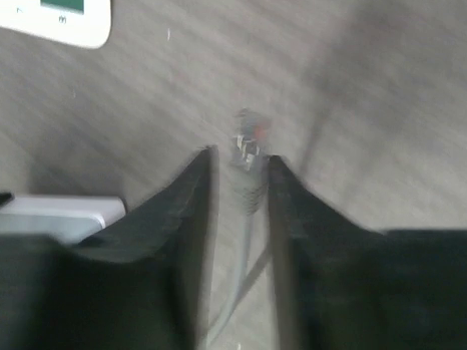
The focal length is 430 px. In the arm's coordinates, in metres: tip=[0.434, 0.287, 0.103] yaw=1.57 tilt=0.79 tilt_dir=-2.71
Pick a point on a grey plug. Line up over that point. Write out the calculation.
Grey plug: pixel (250, 138)
Spot straight below the gripper: (303, 116)
Gap right in the picture: about -0.028 m
Gap up in the picture: about -0.014 m
Picture right, in the arm's axes = (cos(yaw), sin(yaw)) = (cos(1.57), sin(1.57)) = (0.001, 1.000)
Picture up, in the arm's axes = (-sin(yaw), cos(yaw)) = (-1.000, 0.001)
Move = gap right * picture right + gap up * picture up = -0.028 * (0.001, 1.000) + (-0.014) * (-1.000, 0.001) = (0.014, -0.028) m
Target = tip + move = (0.434, 0.287) + (0.014, -0.028) = (0.448, 0.259) m
Length of the move = sqrt(0.014^2 + (-0.028)^2) = 0.031 m
Lined up before the move (within 0.02 m)? 0.031 >= 0.02, so no
